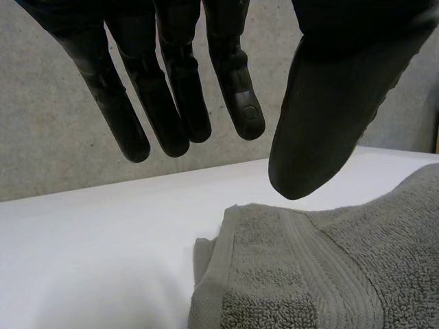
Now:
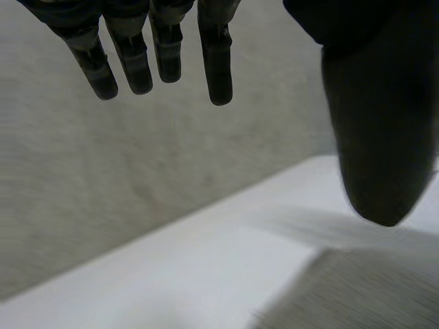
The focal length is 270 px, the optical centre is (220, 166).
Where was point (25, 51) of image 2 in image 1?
out of view
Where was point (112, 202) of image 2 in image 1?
hidden
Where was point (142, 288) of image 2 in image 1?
[196, 200]
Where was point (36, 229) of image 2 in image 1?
[105, 145]
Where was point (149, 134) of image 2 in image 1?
[213, 89]
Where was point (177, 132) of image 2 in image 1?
hidden
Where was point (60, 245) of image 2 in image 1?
[119, 164]
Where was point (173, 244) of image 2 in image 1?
[220, 181]
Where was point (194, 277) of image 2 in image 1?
[243, 199]
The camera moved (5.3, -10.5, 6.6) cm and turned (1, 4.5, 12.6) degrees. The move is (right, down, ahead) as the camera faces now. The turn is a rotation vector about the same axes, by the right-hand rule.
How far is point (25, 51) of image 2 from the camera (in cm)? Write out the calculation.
In image 1: out of view, so can't triangulate
Depth ≈ 52.7 cm
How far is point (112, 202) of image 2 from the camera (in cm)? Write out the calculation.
In image 1: hidden, so can't triangulate
Depth ≈ 62.9 cm
